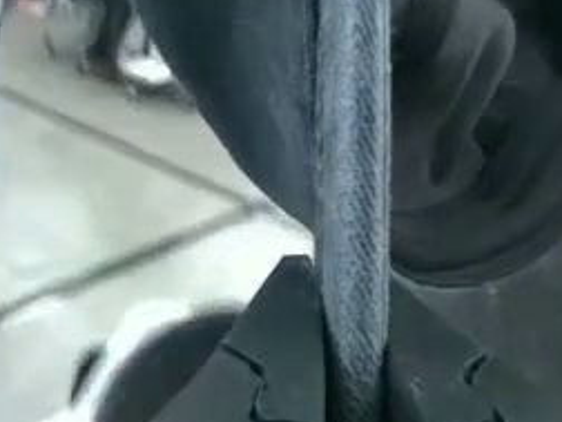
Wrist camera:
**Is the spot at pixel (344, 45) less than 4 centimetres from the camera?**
no

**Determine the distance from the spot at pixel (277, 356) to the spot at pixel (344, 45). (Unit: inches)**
1.5

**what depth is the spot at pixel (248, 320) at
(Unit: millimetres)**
85

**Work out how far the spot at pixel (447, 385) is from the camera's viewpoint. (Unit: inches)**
2.8

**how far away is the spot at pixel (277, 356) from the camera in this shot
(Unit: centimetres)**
7.5

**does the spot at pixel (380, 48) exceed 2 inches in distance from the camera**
yes

